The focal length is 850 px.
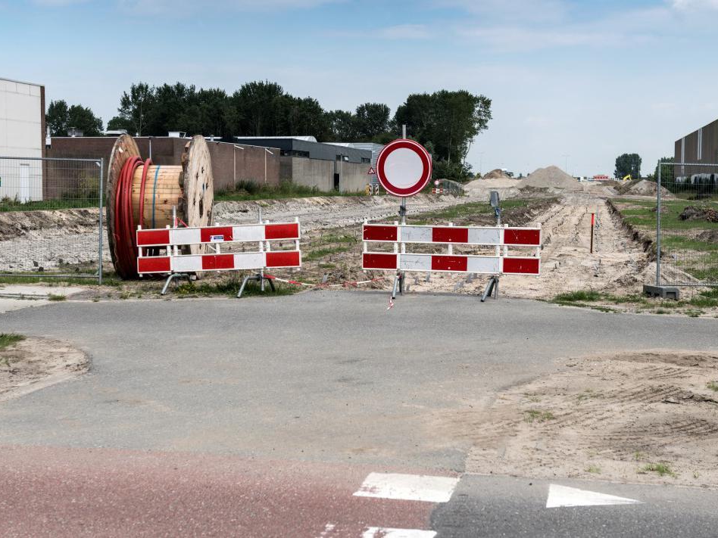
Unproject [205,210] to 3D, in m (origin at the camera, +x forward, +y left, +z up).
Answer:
(17.43, 3.13, 1.19)

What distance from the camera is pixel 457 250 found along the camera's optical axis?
2608 centimetres

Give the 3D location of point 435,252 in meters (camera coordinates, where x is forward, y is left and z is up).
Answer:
(26.58, -2.38, 0.52)

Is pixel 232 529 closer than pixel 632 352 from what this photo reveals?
Yes

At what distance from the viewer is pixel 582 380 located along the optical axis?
8096 millimetres

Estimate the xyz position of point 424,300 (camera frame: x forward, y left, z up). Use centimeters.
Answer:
(1337, -103, -50)

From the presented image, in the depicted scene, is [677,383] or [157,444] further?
[677,383]

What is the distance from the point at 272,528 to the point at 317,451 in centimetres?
140

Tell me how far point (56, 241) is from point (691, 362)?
23692 millimetres

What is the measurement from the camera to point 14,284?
15923mm

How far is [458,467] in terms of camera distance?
18.7 feet

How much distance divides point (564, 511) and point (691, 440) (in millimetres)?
1807

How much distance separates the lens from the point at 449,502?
16.6 ft

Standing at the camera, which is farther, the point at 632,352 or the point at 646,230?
the point at 646,230

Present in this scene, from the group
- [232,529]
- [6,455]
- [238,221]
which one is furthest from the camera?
[238,221]

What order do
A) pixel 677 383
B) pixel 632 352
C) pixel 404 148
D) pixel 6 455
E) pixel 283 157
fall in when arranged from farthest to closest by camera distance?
pixel 283 157 → pixel 404 148 → pixel 632 352 → pixel 677 383 → pixel 6 455

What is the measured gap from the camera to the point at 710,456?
590cm

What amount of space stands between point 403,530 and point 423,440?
5.62ft

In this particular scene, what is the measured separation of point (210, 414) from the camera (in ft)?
23.3

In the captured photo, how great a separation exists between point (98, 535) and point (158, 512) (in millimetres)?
396

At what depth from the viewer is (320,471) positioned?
5638 mm

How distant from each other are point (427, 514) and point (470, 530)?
304mm

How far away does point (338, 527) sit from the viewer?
15.4ft
